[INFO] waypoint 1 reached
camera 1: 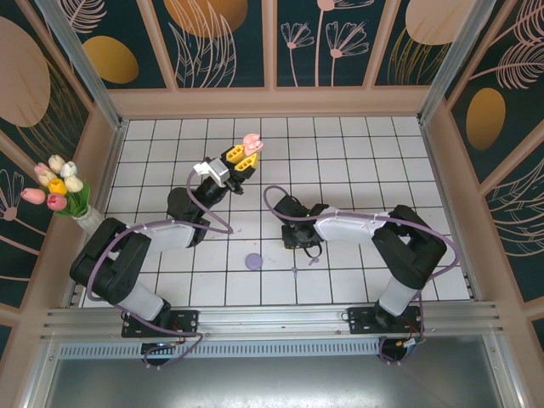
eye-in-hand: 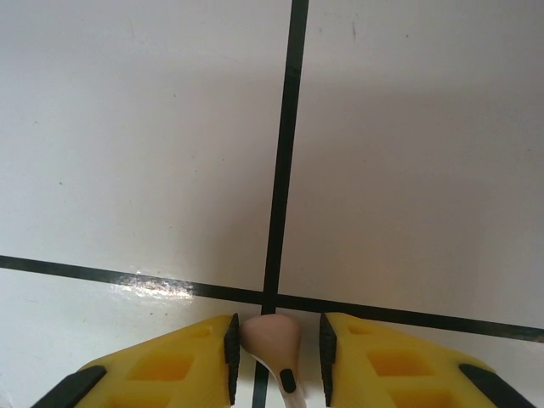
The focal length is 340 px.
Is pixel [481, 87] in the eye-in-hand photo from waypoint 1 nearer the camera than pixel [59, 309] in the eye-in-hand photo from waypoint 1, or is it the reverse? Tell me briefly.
Going with pixel [481, 87] in the eye-in-hand photo from waypoint 1.
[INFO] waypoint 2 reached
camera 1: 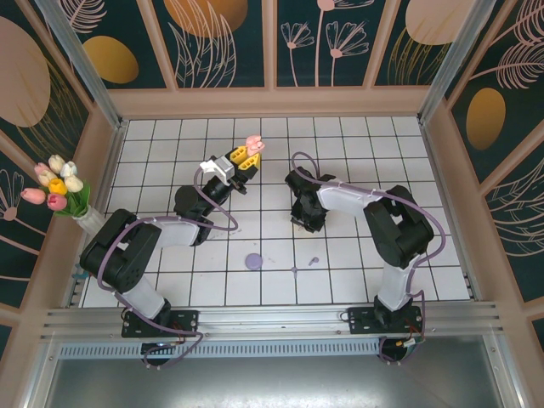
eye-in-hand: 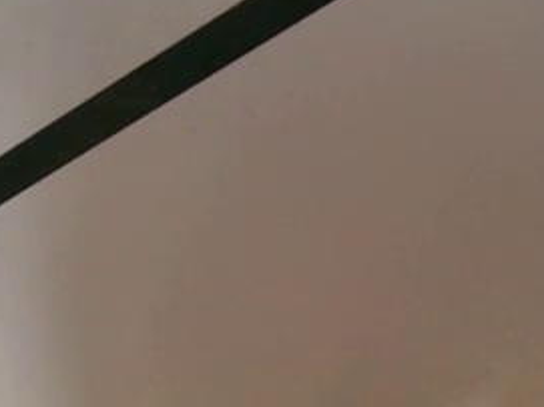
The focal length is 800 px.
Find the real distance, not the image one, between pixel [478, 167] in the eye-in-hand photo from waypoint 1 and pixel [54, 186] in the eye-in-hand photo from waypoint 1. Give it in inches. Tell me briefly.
Just about 4.4 in.
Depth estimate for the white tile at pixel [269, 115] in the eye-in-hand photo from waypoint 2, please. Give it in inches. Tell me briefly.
Estimated at 2.9 in.
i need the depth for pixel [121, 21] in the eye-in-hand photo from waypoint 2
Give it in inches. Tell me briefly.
About 2.9 in.
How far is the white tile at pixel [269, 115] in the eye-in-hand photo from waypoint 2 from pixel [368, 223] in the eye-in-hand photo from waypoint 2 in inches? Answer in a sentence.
It's about 0.5 in.
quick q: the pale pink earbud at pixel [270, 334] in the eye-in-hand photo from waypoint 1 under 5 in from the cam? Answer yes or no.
yes
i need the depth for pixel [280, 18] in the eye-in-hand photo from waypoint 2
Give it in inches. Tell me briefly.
Somewhere near 2.8 in.
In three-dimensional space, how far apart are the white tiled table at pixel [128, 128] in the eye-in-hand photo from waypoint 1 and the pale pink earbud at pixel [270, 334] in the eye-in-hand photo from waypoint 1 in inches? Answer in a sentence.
The distance is about 2.6 in.
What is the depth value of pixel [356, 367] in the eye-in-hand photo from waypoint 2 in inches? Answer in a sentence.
It's 3.1 in away.
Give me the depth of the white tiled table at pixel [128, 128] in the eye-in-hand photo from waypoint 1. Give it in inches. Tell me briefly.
Depth: 3.4 in.
